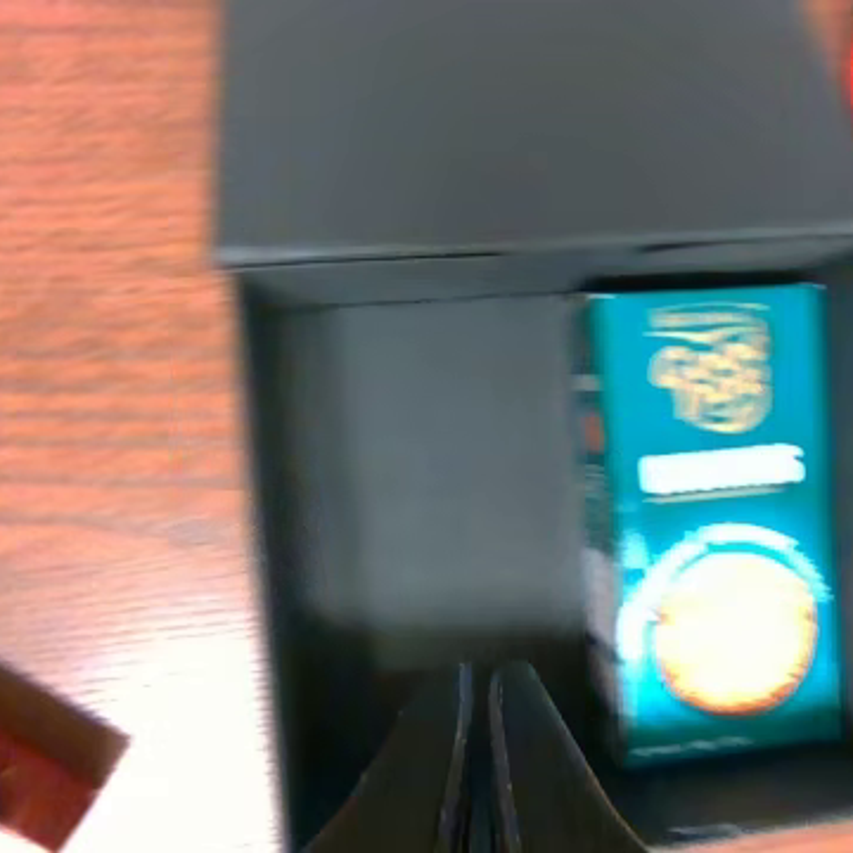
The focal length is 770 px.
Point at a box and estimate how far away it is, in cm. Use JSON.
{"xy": [700, 358], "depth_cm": 26.0}
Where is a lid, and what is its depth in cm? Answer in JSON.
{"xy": [453, 126], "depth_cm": 23.0}
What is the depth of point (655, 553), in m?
0.260
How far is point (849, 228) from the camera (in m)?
0.227
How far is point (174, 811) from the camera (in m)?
0.287
